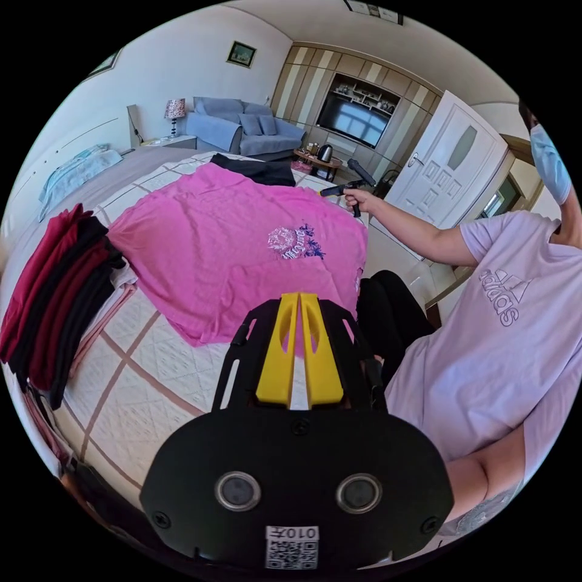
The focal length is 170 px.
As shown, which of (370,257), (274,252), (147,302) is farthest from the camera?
(370,257)

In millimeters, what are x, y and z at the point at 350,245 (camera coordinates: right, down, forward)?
(168, -151, 465)

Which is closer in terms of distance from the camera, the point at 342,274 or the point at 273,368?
the point at 273,368

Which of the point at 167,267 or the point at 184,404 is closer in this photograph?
the point at 184,404

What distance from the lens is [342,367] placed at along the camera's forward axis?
0.07 metres

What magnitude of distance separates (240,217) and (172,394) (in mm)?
411

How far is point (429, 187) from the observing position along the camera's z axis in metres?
1.20

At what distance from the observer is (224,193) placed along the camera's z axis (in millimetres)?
459

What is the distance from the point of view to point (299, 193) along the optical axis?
19.70 inches

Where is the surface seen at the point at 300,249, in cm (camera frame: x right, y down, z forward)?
(1.8, -11.2, 39.1)

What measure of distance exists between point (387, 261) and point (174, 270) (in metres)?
1.75

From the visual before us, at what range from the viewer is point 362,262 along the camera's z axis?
489 mm

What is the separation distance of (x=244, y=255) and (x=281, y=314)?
0.27 meters

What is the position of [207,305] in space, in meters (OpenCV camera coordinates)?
(-0.138, 0.014, 0.255)

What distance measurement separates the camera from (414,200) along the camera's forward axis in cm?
138.8

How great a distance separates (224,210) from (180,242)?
0.16m

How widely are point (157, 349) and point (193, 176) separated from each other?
62.1cm

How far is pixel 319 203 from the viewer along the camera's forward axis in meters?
0.51

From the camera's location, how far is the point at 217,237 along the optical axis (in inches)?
13.61

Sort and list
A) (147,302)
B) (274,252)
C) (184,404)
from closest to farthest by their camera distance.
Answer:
(184,404)
(147,302)
(274,252)

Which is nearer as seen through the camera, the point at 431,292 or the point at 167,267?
the point at 167,267

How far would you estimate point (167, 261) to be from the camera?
0.921 feet

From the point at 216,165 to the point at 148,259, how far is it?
48.6 cm
